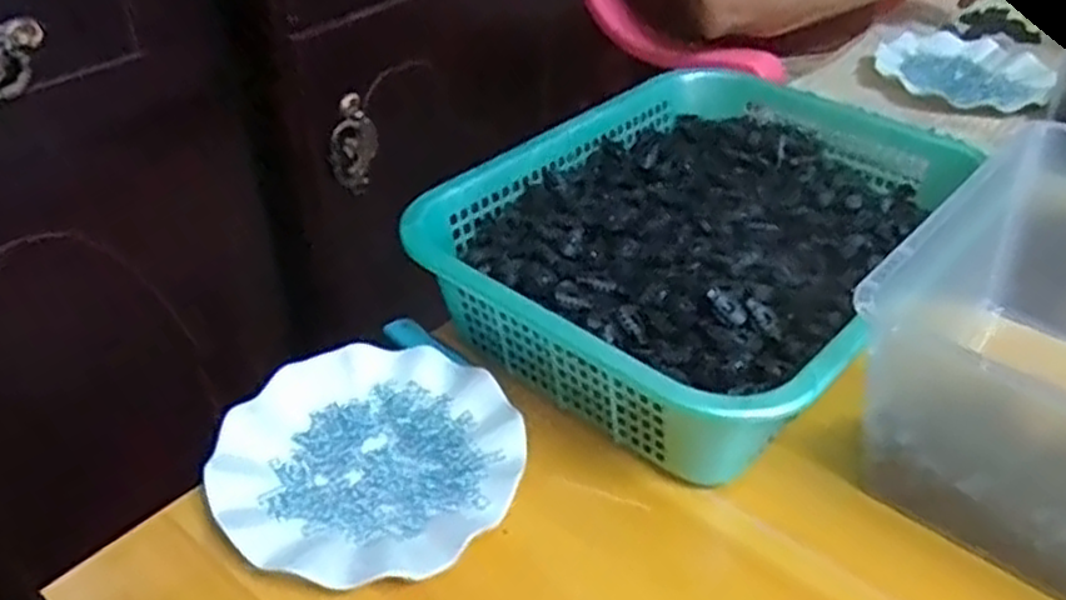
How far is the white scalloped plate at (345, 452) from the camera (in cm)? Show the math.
Opposite edges: (203, 468), (525, 468)
True size ~ 19.8 cm
Size in the image = 525 - 203 = 322 px
Focal length ~ 900 px
Depth = focal length * true size / size in the image = 900 * 19.8 / 322 = 55.3 cm
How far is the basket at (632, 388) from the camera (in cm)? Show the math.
Opposite edges: (439, 184), (798, 416)
True size ~ 32.2 cm
Size in the image = sqrt((798 - 439)**2 + (416 - 184)**2) = 427 px
Depth = focal length * true size / size in the image = 900 * 32.2 / 427 = 67.9 cm
